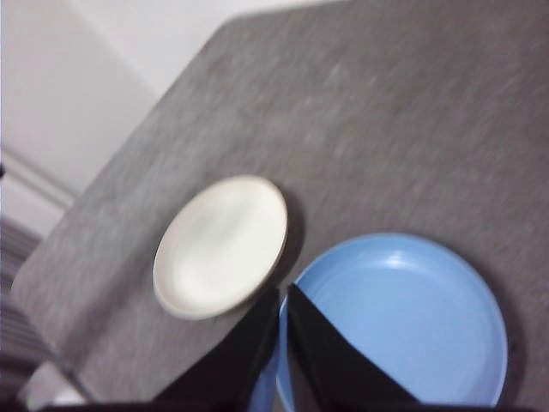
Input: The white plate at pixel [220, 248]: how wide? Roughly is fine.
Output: about 8 inches
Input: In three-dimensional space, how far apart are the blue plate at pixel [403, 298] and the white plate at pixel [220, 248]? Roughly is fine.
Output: about 10 inches
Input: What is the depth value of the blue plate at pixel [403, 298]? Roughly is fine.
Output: about 14 inches
